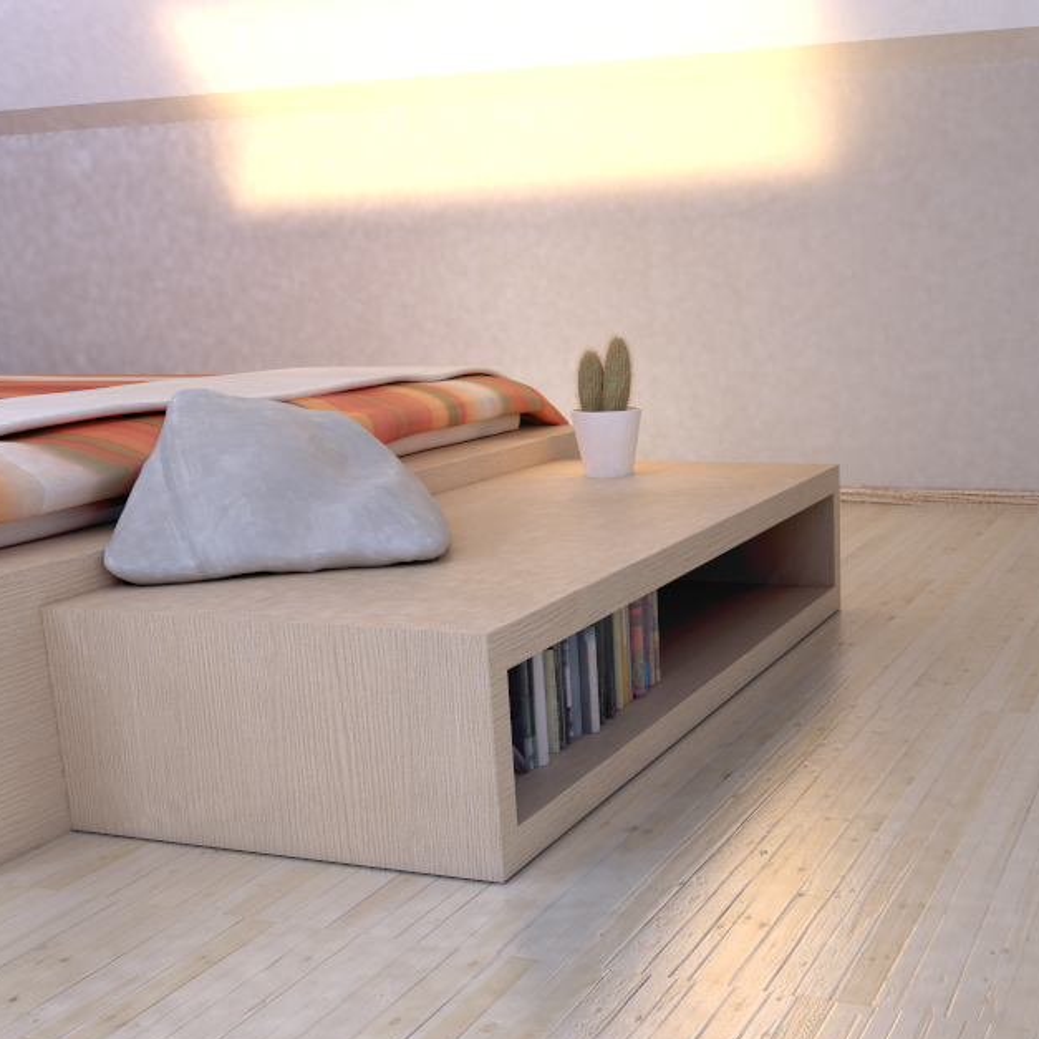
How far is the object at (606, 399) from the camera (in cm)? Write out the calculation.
Endpoints: (594, 350), (616, 477)
Real size ≈ 25.8 cm
Size in pixels = √((616 - 594)² + (477 - 350)²) = 129 px
Focal length ≈ 1470 px
Depth = focal length × real size / size in pixels = 1470 × 25.8 / 129 = 294.0 cm
